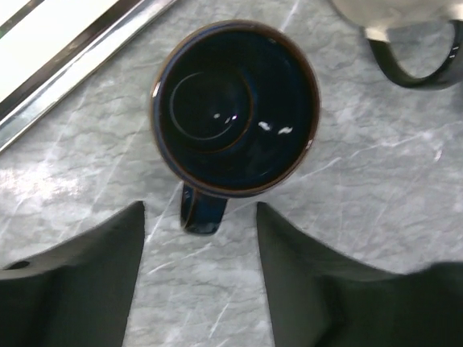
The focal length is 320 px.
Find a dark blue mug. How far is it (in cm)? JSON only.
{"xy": [234, 107], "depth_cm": 17.9}
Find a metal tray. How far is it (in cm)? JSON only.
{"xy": [29, 39], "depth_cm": 16.1}
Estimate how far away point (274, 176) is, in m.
0.124
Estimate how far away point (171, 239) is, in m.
0.206
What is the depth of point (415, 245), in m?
0.252
